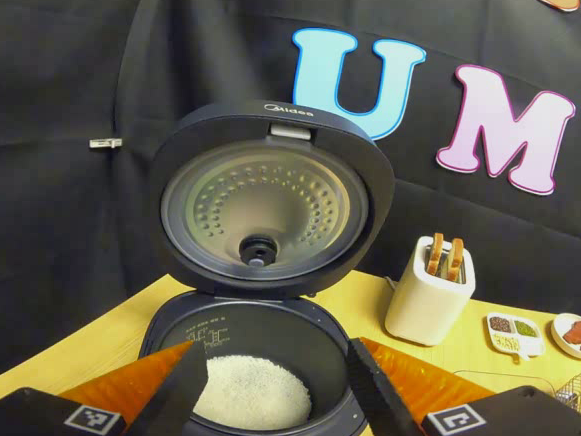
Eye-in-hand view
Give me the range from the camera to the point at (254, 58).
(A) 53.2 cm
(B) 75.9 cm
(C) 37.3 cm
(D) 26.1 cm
(B)
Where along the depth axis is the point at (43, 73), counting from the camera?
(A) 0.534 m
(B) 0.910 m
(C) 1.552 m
(A)
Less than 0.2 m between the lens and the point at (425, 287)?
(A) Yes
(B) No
(B)
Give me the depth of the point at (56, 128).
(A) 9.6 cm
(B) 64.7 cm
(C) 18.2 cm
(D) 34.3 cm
(B)
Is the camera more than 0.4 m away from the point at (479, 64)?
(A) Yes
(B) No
(A)
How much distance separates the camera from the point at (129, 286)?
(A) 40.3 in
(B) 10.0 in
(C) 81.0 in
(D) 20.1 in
(A)
